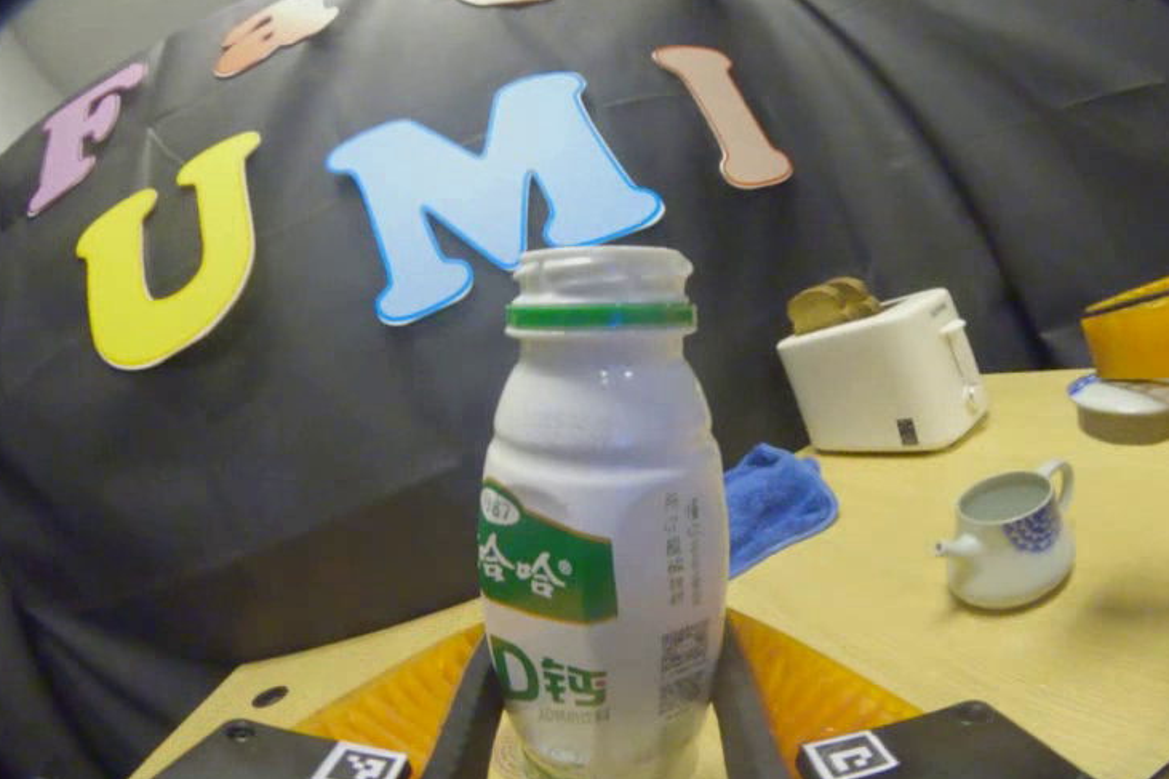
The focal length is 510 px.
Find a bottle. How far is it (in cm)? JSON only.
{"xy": [602, 533], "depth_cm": 8.8}
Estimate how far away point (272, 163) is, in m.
0.534
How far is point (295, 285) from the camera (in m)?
0.537
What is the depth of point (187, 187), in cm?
50.4
